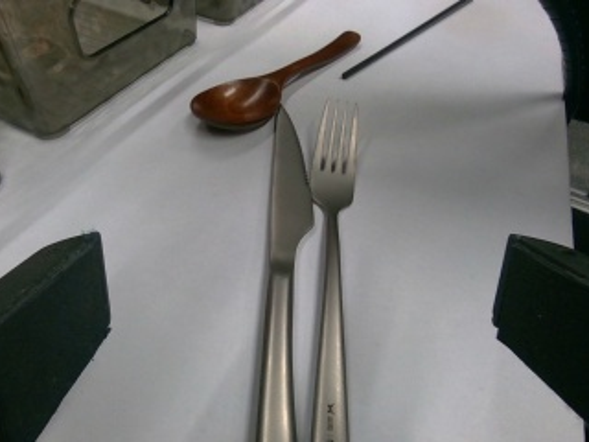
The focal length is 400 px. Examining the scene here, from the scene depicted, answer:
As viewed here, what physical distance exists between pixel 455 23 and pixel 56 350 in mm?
426

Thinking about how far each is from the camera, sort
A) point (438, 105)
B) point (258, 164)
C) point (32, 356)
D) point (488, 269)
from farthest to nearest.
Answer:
point (438, 105), point (258, 164), point (488, 269), point (32, 356)

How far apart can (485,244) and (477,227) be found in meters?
0.011

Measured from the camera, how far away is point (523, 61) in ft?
1.142

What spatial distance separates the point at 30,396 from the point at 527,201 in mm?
242

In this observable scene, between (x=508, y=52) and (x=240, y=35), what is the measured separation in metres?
0.231

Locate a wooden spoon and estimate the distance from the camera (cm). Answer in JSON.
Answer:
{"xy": [262, 87], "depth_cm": 24.1}

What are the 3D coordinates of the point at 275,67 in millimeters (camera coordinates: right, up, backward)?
(-15, 112, -291)

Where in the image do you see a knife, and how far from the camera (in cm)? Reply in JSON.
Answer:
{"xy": [286, 277], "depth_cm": 16.7}

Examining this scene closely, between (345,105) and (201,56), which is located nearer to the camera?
(345,105)

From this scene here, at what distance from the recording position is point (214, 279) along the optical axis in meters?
0.167

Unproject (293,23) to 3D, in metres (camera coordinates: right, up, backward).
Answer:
(-0.001, 0.171, -0.344)

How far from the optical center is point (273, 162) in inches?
8.54

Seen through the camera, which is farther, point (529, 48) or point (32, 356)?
point (529, 48)

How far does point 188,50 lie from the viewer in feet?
0.952

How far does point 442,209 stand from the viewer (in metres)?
0.215

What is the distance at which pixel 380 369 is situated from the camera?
0.499ft

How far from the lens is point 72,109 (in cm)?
21.0

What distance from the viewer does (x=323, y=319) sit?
16.0 centimetres
